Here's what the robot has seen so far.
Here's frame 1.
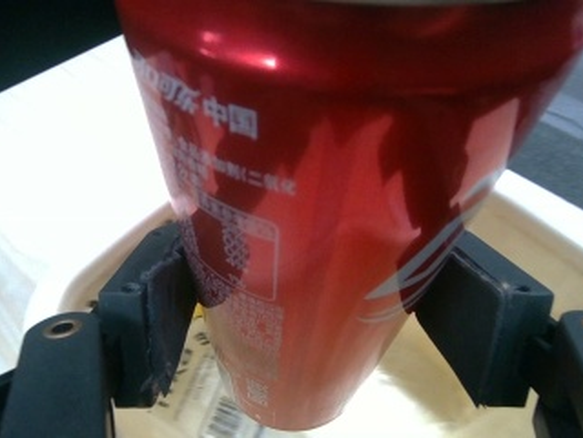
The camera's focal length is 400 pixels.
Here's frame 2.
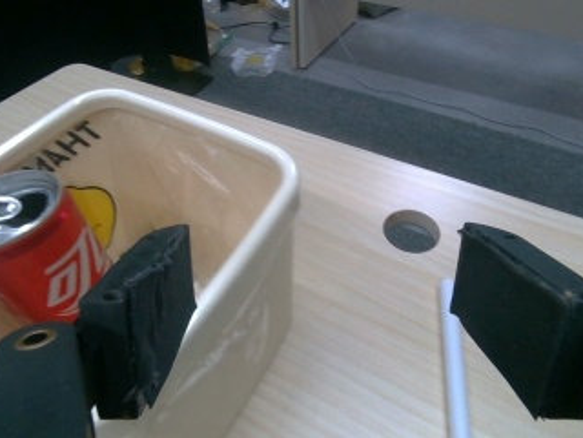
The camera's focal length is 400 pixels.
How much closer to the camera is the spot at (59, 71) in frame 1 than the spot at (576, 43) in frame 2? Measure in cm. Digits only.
141.7
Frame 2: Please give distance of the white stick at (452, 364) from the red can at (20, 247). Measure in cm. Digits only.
26.4
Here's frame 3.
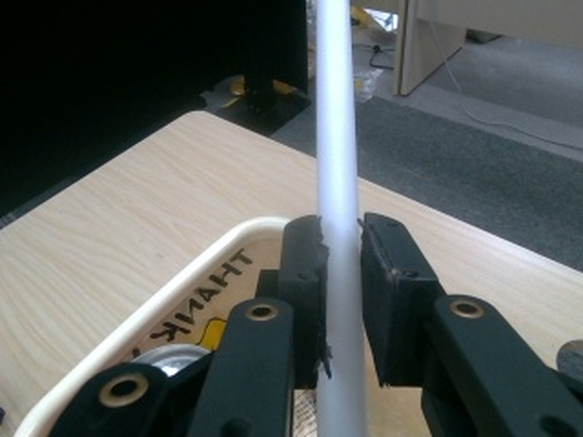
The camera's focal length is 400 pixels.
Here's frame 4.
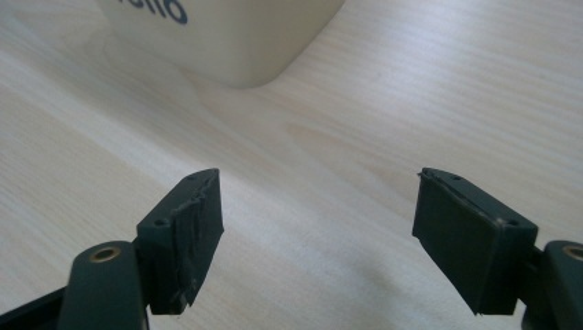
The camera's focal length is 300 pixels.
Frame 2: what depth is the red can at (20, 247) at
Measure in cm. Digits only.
16.8
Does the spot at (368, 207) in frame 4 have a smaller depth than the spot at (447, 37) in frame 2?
yes
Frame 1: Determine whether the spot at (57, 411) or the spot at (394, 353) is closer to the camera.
spot at (57, 411)
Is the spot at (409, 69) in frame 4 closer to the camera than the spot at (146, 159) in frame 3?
yes
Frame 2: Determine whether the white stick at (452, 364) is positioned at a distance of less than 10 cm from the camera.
no
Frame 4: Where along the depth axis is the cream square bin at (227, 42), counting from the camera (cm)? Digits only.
15.8
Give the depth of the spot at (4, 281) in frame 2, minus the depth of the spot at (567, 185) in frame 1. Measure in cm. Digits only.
-104.1
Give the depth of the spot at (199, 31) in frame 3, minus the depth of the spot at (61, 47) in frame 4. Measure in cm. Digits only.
109.4
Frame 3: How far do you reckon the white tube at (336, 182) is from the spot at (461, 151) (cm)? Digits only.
143.3
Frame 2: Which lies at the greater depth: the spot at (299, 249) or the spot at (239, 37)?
spot at (239, 37)
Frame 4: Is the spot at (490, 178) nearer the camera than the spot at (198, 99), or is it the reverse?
spot at (490, 178)
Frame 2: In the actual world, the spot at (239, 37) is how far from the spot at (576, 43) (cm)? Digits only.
158.2
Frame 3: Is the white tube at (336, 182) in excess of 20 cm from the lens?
no
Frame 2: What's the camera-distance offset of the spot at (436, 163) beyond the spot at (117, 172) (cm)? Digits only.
106.0
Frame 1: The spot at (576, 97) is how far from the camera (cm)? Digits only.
145.5
